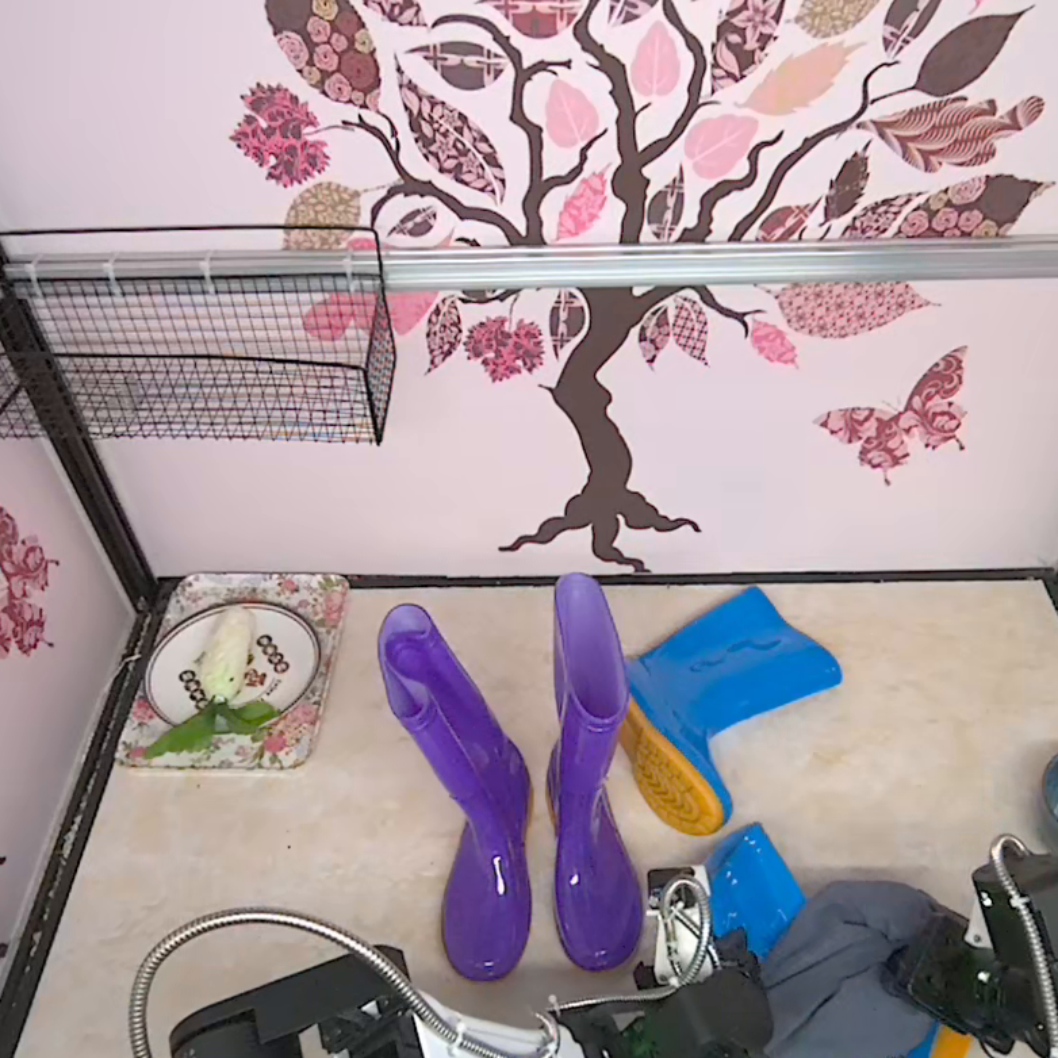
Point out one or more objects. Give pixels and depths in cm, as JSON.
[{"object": "floral square tray", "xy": [242, 670], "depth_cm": 109.8}, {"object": "white patterned plate", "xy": [287, 651], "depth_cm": 114.9}, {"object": "black wire basket", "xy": [271, 364], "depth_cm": 82.1}]
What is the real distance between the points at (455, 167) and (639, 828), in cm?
65.5
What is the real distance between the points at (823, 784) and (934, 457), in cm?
42.4
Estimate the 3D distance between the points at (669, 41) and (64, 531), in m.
0.798
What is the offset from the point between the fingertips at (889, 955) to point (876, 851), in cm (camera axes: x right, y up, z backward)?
3.7, 5.9, -15.9
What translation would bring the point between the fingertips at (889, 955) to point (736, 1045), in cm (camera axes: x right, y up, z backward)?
-16.1, -0.2, 19.3
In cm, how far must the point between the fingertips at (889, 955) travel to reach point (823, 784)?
25.3
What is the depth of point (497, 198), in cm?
91.5
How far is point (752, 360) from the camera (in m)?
1.060
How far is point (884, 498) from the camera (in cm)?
120.4
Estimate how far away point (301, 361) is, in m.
0.814
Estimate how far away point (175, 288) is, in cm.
93.0
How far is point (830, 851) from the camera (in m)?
0.983
